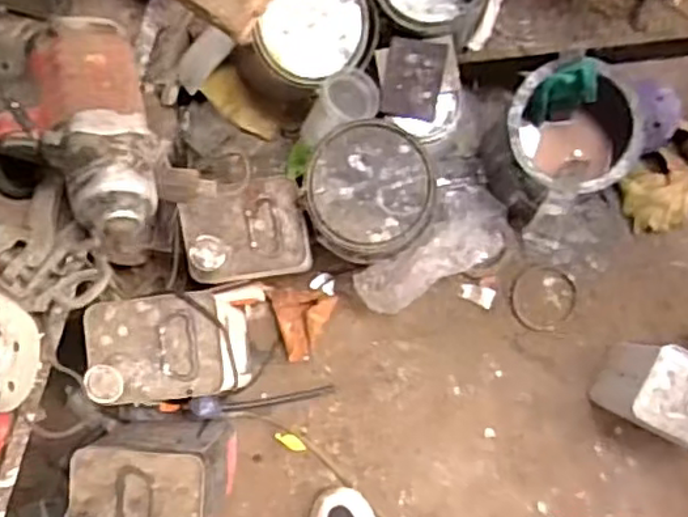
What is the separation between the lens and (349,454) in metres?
1.154

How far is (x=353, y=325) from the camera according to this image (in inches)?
45.77

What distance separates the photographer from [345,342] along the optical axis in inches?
45.69

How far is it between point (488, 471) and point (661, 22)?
2.306 feet

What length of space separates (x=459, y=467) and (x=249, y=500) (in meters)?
0.332

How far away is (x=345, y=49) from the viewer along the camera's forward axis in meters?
1.052

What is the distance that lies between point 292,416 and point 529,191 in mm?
475

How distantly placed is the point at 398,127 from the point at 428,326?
1.062ft

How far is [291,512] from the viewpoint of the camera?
1149 mm

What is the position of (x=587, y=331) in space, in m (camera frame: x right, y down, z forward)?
(0.370, 0.116, 1.181)

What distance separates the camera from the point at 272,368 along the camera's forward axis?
1158 mm

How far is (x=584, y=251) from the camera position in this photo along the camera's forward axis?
1.179 m

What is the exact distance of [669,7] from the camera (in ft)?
3.940

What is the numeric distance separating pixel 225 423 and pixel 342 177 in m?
0.429

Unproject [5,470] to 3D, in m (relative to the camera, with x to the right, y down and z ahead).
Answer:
(-0.311, 0.194, 0.658)

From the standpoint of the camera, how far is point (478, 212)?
1127 mm

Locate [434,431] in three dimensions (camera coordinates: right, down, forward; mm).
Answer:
(140, 270, 1163)

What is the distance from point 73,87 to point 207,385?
0.411 metres
